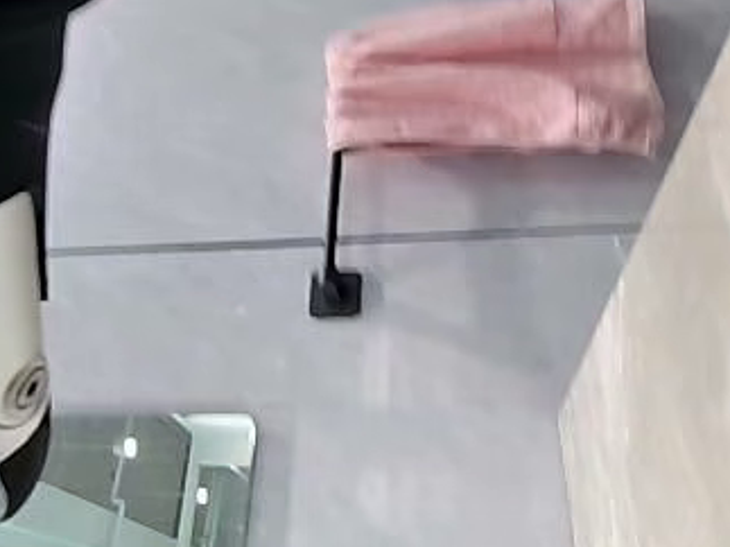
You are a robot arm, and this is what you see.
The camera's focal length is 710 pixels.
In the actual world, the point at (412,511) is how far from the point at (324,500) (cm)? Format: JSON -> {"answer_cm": 8.5}
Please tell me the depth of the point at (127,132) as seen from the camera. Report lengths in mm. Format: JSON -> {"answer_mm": 1003}
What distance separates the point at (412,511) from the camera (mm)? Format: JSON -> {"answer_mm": 693}
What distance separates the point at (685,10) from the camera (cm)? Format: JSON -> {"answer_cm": 100.8}
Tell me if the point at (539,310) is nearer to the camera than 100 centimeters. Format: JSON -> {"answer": true}
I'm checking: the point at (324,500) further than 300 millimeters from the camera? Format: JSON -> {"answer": true}
